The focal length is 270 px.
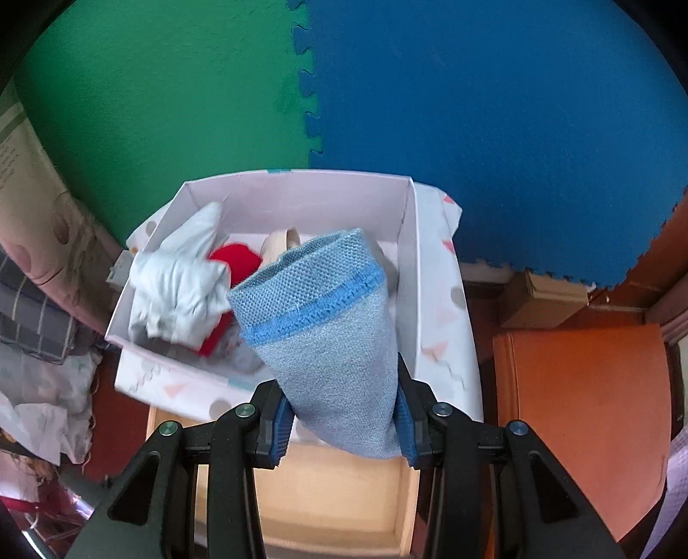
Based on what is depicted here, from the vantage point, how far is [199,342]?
0.211 meters

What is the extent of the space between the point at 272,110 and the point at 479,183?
1.195 ft

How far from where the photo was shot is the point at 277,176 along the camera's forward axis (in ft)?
0.901

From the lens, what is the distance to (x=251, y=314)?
2.88 inches

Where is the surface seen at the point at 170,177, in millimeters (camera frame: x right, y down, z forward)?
(-357, -232, 424)

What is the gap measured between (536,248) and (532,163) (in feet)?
0.795

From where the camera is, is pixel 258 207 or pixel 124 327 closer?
pixel 124 327

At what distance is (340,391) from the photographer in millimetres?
84

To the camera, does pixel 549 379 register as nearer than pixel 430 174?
Yes

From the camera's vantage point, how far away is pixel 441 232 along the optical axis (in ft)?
1.142

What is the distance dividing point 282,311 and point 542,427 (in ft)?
0.998

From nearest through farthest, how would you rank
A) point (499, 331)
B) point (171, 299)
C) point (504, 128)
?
point (171, 299) → point (504, 128) → point (499, 331)

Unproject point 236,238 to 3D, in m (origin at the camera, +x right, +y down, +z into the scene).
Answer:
(-0.159, -0.077, 0.368)

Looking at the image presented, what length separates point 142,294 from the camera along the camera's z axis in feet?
0.631

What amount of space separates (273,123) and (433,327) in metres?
0.377

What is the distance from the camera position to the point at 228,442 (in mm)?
63

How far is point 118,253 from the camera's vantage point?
580 millimetres
